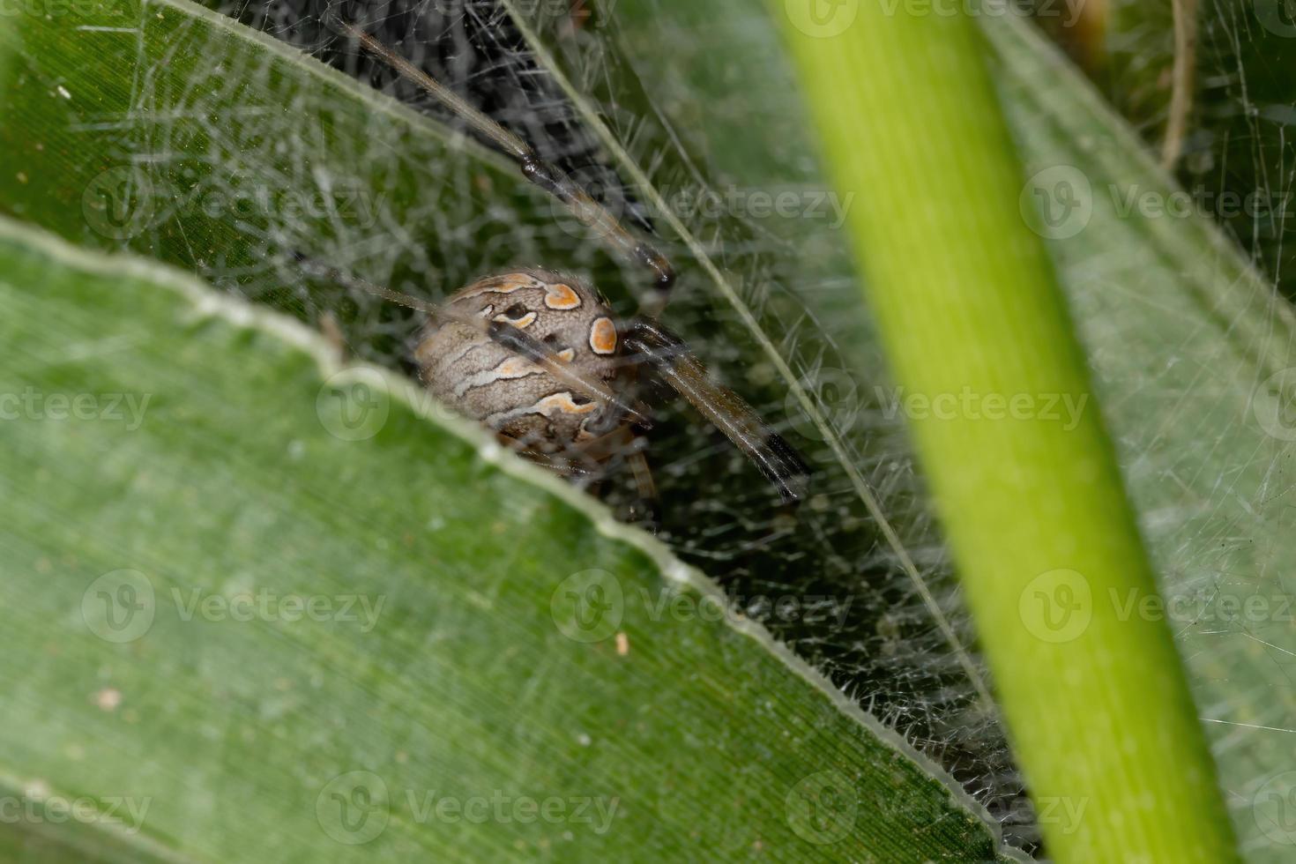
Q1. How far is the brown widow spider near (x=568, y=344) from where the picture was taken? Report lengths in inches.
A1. About 2.5 in.

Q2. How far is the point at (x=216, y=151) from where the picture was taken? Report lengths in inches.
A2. About 2.2 in.

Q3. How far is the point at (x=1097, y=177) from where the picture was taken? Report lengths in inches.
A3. About 2.2 in.

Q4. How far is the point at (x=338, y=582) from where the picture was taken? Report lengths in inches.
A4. About 1.7 in.

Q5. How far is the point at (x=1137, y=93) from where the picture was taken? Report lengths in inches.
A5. About 2.4 in.

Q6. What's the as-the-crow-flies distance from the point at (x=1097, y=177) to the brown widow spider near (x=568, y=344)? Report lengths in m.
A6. About 0.022 m.

